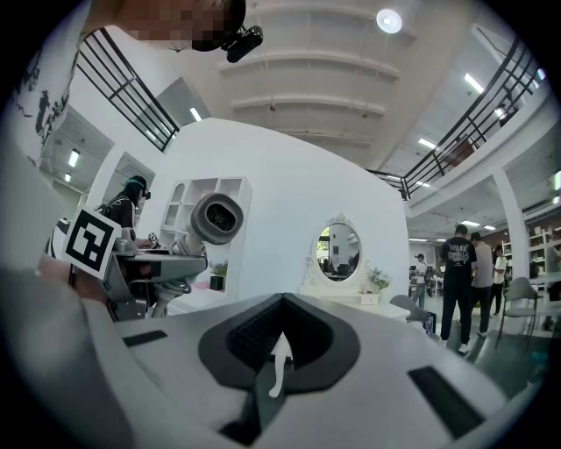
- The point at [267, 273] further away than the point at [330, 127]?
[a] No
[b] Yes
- [a] No
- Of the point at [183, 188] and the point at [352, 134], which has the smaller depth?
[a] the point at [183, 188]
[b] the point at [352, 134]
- [a] the point at [183, 188]
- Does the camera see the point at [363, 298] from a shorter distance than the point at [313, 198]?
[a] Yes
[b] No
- [a] Yes
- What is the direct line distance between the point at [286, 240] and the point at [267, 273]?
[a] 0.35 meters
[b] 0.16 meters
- [a] 0.35 meters
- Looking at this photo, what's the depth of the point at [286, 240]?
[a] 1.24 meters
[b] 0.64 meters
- [a] 1.24 meters
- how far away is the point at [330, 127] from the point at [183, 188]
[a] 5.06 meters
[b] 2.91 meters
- [a] 5.06 meters
